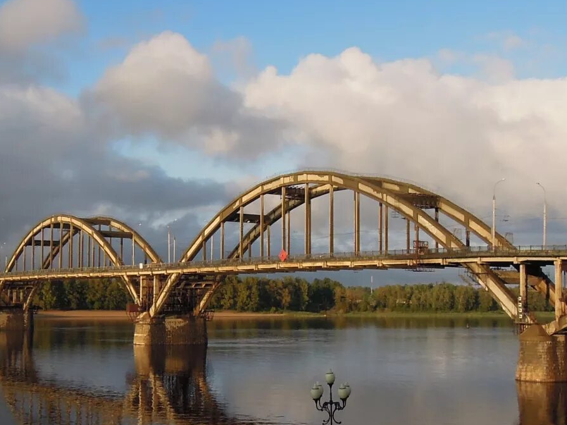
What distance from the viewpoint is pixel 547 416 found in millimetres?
45296

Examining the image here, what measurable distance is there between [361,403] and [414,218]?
78.8 feet

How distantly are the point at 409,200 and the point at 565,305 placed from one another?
62.9ft

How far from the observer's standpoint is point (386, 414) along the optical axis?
45.6m

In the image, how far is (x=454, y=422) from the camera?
1696 inches

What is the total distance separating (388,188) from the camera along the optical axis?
75.2 metres

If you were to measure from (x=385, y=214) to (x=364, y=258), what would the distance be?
222 inches

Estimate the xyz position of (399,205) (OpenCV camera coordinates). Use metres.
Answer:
(9.73, -0.57, 72.90)

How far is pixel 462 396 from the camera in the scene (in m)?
53.1

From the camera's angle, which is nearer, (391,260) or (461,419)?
(461,419)

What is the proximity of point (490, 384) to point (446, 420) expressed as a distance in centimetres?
1683

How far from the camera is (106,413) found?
46.5 m

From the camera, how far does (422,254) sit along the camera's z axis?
6509cm

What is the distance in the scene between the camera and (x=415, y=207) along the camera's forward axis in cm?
7207

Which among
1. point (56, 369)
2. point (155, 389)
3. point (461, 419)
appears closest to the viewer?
point (461, 419)

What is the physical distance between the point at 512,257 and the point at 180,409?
25490 millimetres

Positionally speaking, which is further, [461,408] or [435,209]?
[435,209]

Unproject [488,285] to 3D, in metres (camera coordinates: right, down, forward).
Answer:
(14.44, 5.24, 61.54)

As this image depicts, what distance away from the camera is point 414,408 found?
157 feet

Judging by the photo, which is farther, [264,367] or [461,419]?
[264,367]

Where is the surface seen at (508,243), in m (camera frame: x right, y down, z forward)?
(16.84, 2.42, 65.59)

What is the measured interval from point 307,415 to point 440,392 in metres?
12.5

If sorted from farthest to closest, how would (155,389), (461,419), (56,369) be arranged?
(56,369) > (155,389) > (461,419)
